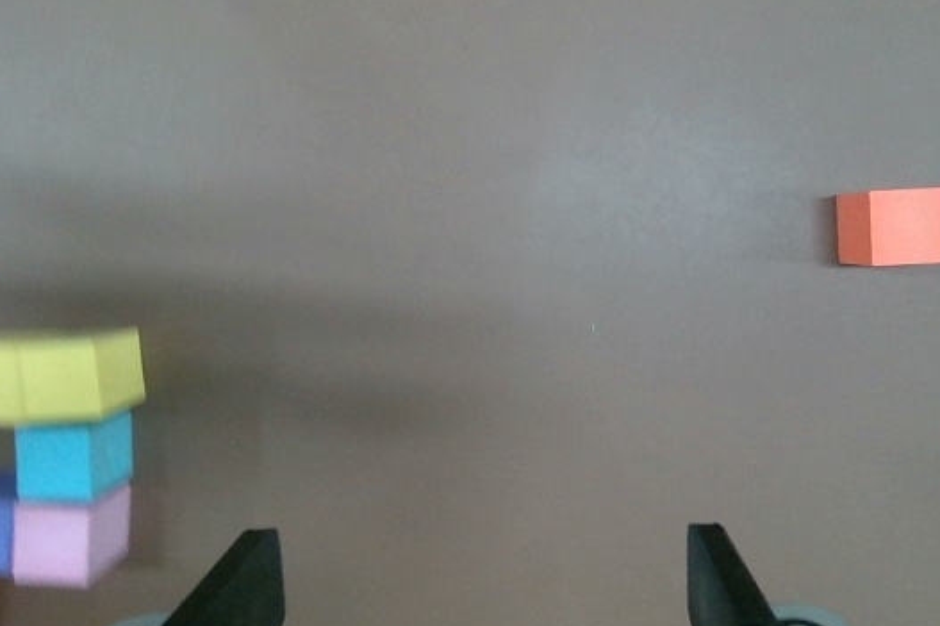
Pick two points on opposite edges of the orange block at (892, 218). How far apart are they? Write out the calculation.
True span ≈ 5.8 cm
Edges: (892, 189), (894, 264)
Span in pixels = √((894 − 892)² + (264 − 189)²) = 75 px
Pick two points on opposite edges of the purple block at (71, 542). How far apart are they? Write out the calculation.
True span ≈ 6.6 cm
Edges: (71, 505), (71, 585)
Span in pixels = 585 − 505 = 80 px
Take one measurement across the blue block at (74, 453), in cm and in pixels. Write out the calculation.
True span ≈ 6.2 cm
Edges: (73, 425), (76, 502)
Span in pixels = √((76 − 73)² + (502 − 425)²) = 77 px
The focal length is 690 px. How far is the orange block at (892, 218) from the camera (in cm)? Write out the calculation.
Depth = focal length × true span ÷ span in pixels = 690 × 5.8 ÷ 75 = 53.4 cm
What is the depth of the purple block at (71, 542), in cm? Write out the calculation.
Depth = focal length × true span ÷ span in pixels = 690 × 6.6 ÷ 80 = 56.9 cm
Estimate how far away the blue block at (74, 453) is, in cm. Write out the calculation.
Depth = focal length × true span ÷ span in pixels = 690 × 6.2 ÷ 77 = 55.6 cm
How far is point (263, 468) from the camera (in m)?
0.606
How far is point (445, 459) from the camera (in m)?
0.604
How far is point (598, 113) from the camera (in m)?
0.586
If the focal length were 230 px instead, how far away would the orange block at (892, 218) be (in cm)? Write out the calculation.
Depth = focal length × true span ÷ span in pixels = 230 × 5.8 ÷ 75 = 17.8 cm
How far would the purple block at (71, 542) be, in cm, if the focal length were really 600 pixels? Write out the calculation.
Depth = focal length × true span ÷ span in pixels = 600 × 6.6 ÷ 80 = 49.5 cm
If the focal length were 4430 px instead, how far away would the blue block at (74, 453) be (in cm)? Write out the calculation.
Depth = focal length × true span ÷ span in pixels = 4430 × 6.2 ÷ 77 = 356.7 cm
